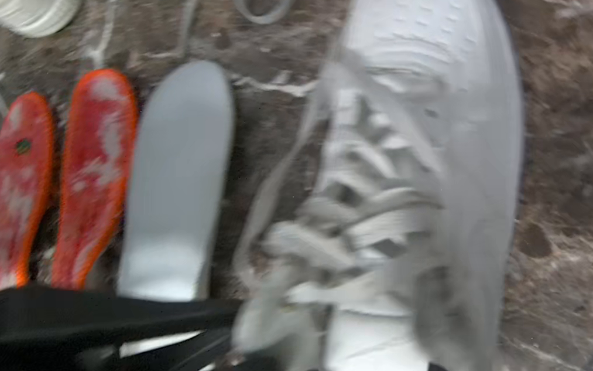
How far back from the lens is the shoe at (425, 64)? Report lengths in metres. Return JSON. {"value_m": 0.175}
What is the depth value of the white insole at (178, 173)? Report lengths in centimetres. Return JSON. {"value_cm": 29.4}
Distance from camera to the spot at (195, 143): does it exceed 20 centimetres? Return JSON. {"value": true}
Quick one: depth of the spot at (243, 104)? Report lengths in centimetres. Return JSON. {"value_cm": 29.1}
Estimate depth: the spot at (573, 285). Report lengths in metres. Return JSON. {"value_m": 0.185}
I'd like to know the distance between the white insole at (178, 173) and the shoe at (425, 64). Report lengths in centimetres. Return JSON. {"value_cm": 18.9}
